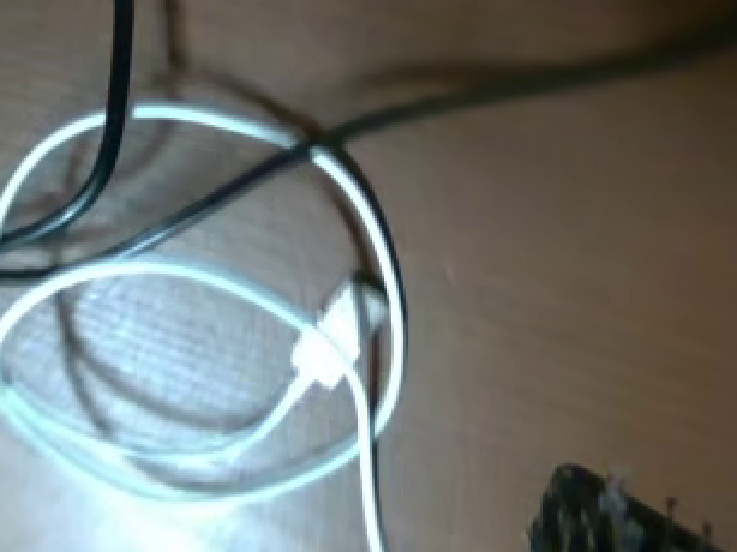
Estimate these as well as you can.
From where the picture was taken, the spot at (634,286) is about 7.9 inches away.
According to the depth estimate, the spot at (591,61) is 7.4 inches from the camera.
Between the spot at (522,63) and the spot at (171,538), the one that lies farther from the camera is the spot at (171,538).
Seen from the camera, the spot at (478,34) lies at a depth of 7.3 inches.
